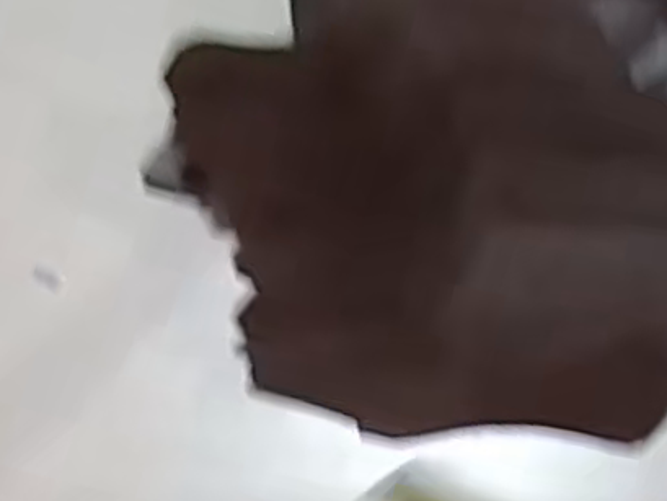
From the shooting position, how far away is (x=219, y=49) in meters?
0.39

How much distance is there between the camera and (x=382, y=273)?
1.174 feet

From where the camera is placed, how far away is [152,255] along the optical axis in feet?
1.25

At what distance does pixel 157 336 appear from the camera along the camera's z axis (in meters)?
0.36

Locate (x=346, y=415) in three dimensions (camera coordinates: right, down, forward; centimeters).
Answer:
(0.5, 5.5, 34.9)

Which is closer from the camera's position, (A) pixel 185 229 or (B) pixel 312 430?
(B) pixel 312 430

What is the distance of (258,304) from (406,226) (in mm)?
58

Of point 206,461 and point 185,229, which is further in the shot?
point 185,229

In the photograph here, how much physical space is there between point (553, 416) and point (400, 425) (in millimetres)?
52

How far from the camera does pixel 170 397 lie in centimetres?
35.5

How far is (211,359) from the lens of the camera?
35.9cm

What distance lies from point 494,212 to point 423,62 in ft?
0.20

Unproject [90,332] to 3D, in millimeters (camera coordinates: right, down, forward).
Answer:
(-83, 28, 368)

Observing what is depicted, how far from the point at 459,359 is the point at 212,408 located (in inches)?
3.31

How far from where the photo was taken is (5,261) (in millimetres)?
381

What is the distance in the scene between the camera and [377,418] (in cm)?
34.7

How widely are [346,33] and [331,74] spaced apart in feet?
0.05

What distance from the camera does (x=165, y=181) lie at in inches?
15.58

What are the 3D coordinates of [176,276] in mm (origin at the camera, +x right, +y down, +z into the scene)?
(-55, 9, 376)

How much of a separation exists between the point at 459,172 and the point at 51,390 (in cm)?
15.7
